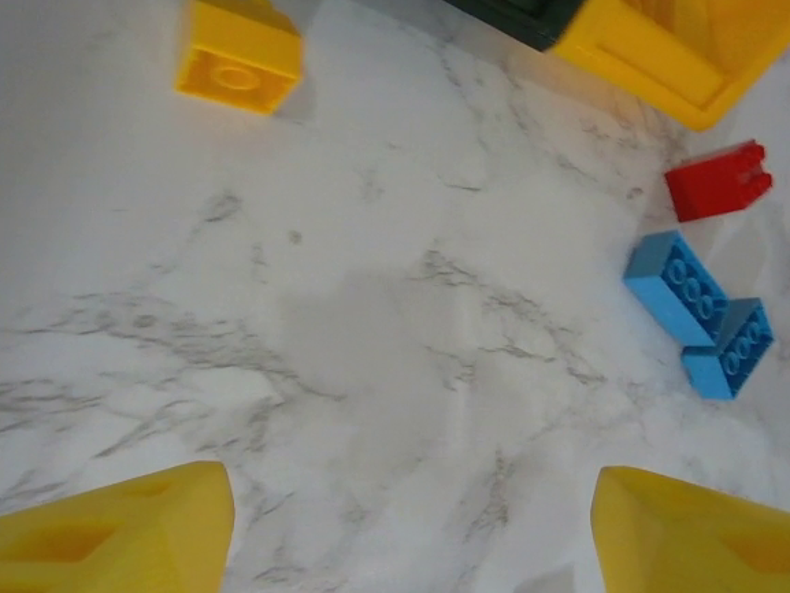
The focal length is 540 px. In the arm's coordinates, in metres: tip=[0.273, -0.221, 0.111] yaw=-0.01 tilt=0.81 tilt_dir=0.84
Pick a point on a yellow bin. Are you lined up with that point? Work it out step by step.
Yellow bin: pixel (697, 55)
Going straight down, the gripper lands at: (243, 428)
Gap right in the image ~ 0.192 m
Gap up in the image ~ 0.168 m
Image right, in the arm's axes = (cos(yaw), sin(yaw)) = (cos(-0.01), sin(-0.01)) = (1.000, -0.010)
Image up, in the arm's axes = (-sin(yaw), cos(yaw)) = (0.010, 1.000)
Move = gap right * image right + gap up * image up = 0.192 * (1.000, -0.010) + 0.168 * (0.010, 1.000) = (0.194, 0.166) m
Target = tip + move = (0.273, -0.221) + (0.194, 0.166) = (0.467, -0.055) m
Length of the move = sqrt(0.194**2 + 0.166**2) = 0.255 m
Lined up (within 0.02 m)? 0.255 >= 0.02, so no
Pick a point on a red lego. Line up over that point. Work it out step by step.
Red lego: pixel (718, 181)
Going straight down, the gripper lands at: (243, 428)
Gap right in the image ~ 0.245 m
Gap up in the image ~ 0.122 m
Image right, in the arm's axes = (cos(yaw), sin(yaw)) = (cos(-0.01), sin(-0.01)) = (1.000, -0.010)
Image up, in the arm's axes = (-sin(yaw), cos(yaw)) = (0.010, 1.000)
Move = gap right * image right + gap up * image up = 0.245 * (1.000, -0.010) + 0.122 * (0.010, 1.000) = (0.246, 0.120) m
Target = tip + move = (0.273, -0.221) + (0.246, 0.120) = (0.519, -0.101) m
Length of the move = sqrt(0.246**2 + 0.120**2) = 0.274 m
Lined up to begin with (within 0.02 m)? 0.274 >= 0.02, so no
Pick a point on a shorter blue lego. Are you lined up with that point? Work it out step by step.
Shorter blue lego: pixel (731, 348)
Going straight down, the gripper lands at: (243, 428)
Gap right in the image ~ 0.272 m
Gap up in the image ~ 0.031 m
Image right, in the arm's axes = (cos(yaw), sin(yaw)) = (cos(-0.01), sin(-0.01)) = (1.000, -0.010)
Image up, in the arm's axes = (-sin(yaw), cos(yaw)) = (0.010, 1.000)
Move = gap right * image right + gap up * image up = 0.272 * (1.000, -0.010) + 0.031 * (0.010, 1.000) = (0.272, 0.028) m
Target = tip + move = (0.273, -0.221) + (0.272, 0.028) = (0.545, -0.193) m
Length of the move = sqrt(0.272**2 + 0.028**2) = 0.273 m
Lined up (within 0.02 m)? 0.273 >= 0.02, so no
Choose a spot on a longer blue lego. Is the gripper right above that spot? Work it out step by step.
Longer blue lego: pixel (672, 282)
Going straight down, the gripper lands at: (243, 428)
Gap right in the image ~ 0.211 m
Gap up in the image ~ 0.064 m
Image right, in the arm's axes = (cos(yaw), sin(yaw)) = (cos(-0.01), sin(-0.01)) = (1.000, -0.010)
Image up, in the arm's axes = (-sin(yaw), cos(yaw)) = (0.010, 1.000)
Move = gap right * image right + gap up * image up = 0.211 * (1.000, -0.010) + 0.064 * (0.010, 1.000) = (0.212, 0.062) m
Target = tip + move = (0.273, -0.221) + (0.212, 0.062) = (0.485, -0.159) m
Length of the move = sqrt(0.212**2 + 0.062**2) = 0.221 m
Lined up (within 0.02 m)? 0.221 >= 0.02, so no
